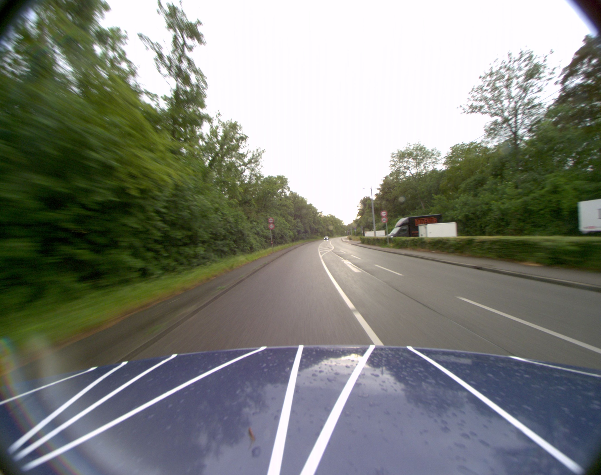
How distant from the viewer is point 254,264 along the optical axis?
13027 mm

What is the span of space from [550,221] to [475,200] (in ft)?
23.9

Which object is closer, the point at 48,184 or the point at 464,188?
the point at 48,184

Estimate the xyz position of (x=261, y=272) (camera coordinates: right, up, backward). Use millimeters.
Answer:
(-2030, -1630, -10567)

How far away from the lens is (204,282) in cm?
770

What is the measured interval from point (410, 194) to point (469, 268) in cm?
4821

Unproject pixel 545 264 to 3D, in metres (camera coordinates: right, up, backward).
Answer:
(8.34, -0.83, -7.21)

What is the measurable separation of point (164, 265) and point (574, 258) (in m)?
14.2

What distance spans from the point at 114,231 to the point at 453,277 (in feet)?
36.0

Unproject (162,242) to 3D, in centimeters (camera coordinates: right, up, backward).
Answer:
(-576, -12, -871)

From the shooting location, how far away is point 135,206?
593cm

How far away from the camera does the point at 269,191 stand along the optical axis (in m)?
33.4

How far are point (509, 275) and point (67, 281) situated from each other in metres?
13.1

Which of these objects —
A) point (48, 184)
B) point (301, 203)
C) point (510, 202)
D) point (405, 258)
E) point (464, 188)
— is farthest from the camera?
point (301, 203)

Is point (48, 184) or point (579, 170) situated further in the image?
point (579, 170)

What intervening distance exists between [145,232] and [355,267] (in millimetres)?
9252

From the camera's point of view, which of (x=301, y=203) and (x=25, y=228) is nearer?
(x=25, y=228)

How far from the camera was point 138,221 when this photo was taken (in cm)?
598

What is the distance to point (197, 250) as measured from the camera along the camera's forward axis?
415 inches

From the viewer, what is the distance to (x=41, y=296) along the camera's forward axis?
4929 millimetres

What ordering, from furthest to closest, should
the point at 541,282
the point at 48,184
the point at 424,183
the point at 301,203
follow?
the point at 301,203
the point at 424,183
the point at 541,282
the point at 48,184

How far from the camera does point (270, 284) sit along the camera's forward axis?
776 centimetres

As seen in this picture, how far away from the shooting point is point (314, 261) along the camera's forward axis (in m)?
14.2
